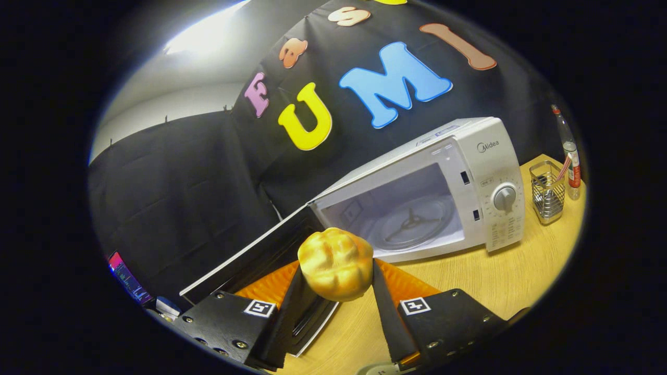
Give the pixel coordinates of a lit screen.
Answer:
[127, 278]

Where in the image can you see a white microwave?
[490, 156]

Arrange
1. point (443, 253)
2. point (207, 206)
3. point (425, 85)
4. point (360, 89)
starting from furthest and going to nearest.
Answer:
point (207, 206), point (360, 89), point (425, 85), point (443, 253)

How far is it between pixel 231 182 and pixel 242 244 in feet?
1.402

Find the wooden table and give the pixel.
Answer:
(500, 276)

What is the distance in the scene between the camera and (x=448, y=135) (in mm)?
177

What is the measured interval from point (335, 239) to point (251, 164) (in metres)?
1.093

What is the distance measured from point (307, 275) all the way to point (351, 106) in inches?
24.03

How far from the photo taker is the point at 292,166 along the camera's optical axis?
2.758 ft

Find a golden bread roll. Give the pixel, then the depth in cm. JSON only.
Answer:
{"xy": [336, 263], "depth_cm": 11.4}

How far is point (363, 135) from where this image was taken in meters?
0.571

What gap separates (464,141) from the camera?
0.162 meters

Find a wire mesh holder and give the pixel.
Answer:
(547, 191)

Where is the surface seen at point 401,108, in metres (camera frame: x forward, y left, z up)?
(0.448, -0.199, 0.312)

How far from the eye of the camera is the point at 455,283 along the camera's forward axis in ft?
0.617

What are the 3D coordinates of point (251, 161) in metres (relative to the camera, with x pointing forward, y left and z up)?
(1.015, 0.575, 0.252)

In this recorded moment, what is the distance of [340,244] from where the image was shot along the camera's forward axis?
12.2 centimetres

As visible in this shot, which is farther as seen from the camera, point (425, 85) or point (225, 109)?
point (225, 109)

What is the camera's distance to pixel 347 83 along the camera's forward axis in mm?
495

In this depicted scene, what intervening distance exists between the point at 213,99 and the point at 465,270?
2.359 meters

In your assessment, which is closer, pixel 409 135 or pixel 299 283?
pixel 299 283

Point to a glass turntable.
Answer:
(411, 224)

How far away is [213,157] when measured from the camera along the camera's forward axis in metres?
0.839
